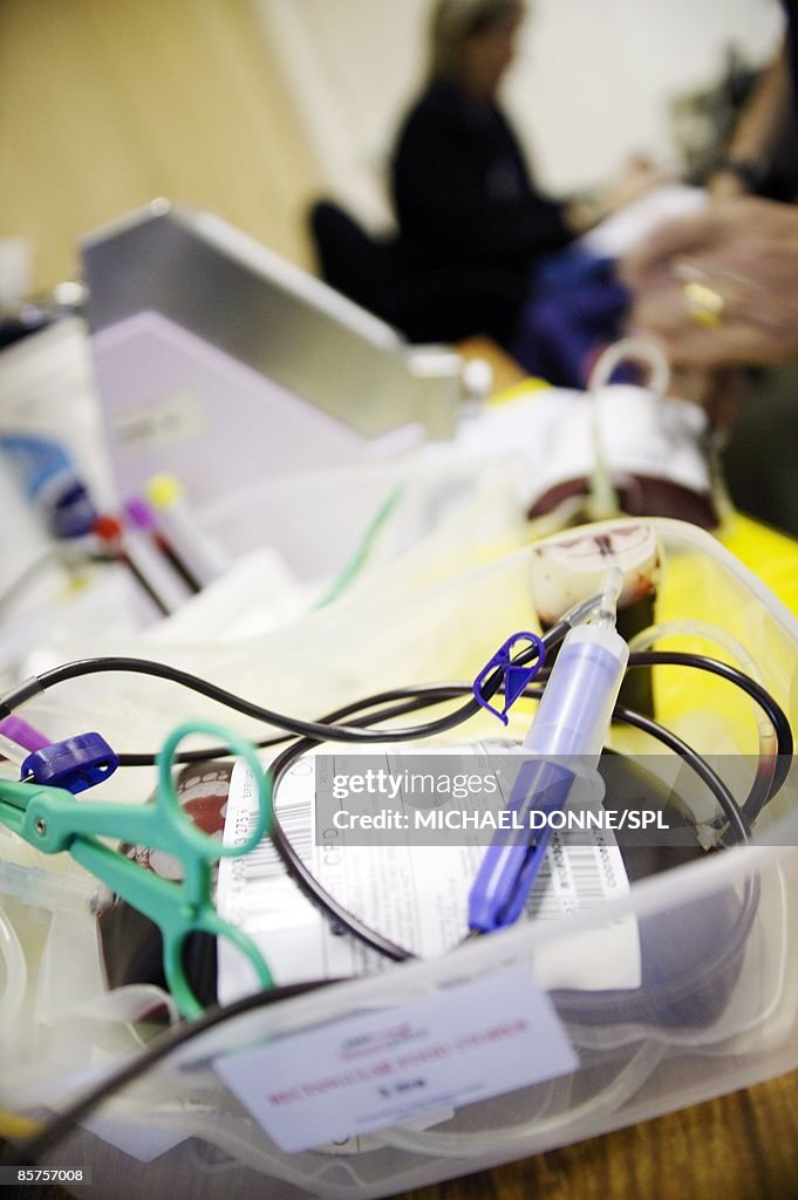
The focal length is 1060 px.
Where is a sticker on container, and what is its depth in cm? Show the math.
Pixel: (401, 1059)
Edges: (239, 1099), (559, 1023)
Span in pixels = √((559 − 239)² + (1099 − 1023)²) = 329 px
Physical span ≈ 7.5 cm
Distance = focal length × physical span ÷ span in pixels = 1060 × 7.5 ÷ 329 = 24.2 cm
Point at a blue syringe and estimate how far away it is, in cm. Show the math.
Pixel: (550, 765)
Edges: (483, 932), (612, 605)
Span in pixels = √((612 − 483)² + (932 − 605)²) = 352 px
Physical span ≈ 8.8 cm
Distance = focal length × physical span ÷ span in pixels = 1060 × 8.8 ÷ 352 = 26.5 cm
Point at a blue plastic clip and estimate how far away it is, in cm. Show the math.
Pixel: (70, 763)
Edges: (20, 770), (116, 757)
Span in pixels = √((116 − 20)² + (770 − 757)²) = 97 px
Physical span ≈ 2.6 cm
Distance = focal length × physical span ÷ span in pixels = 1060 × 2.6 ÷ 97 = 28.4 cm
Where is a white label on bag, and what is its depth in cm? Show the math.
Pixel: (403, 899)
Edges: (219, 881), (634, 920)
Span in pixels = √((634 − 219)² + (920 − 881)²) = 417 px
Physical span ≈ 10.0 cm
Distance = focal length × physical span ÷ span in pixels = 1060 × 10.0 ÷ 417 = 25.4 cm
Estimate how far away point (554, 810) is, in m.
0.260
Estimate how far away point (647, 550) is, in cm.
31.4
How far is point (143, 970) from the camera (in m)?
0.261
